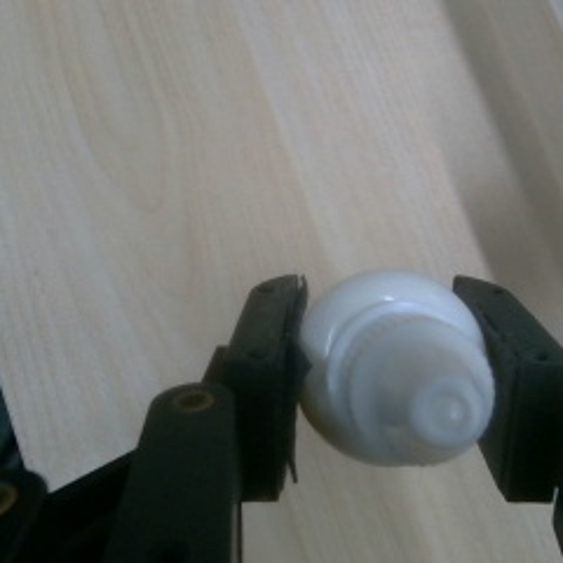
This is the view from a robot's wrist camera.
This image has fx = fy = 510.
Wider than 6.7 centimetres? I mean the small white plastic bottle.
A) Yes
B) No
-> B
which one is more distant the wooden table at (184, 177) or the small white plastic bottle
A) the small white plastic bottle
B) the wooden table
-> B
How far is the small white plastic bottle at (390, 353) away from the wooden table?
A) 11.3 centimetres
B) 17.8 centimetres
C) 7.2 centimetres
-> A
